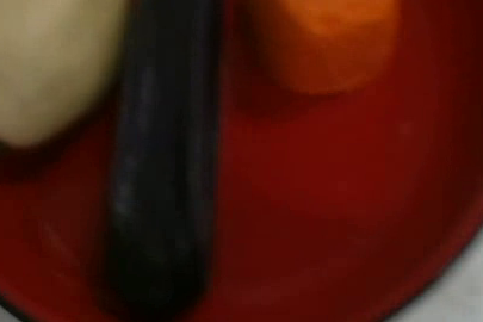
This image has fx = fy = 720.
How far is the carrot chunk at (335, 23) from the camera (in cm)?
27.6
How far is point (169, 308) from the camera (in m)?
0.271
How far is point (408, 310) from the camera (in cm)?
28.2
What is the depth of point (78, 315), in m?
0.275
